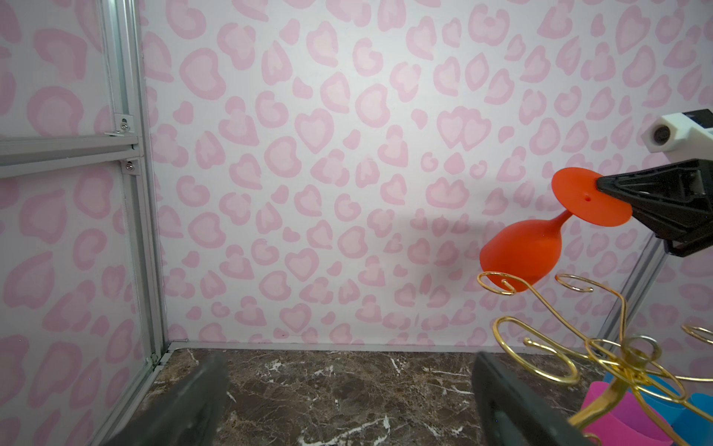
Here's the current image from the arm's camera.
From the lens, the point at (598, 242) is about 642 mm away.
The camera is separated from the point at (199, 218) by 492 mm.
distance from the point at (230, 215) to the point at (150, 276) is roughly 185 mm
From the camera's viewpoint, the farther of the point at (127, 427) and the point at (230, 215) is the point at (230, 215).
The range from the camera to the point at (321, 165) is 497 mm.
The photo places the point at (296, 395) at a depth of 477 mm.
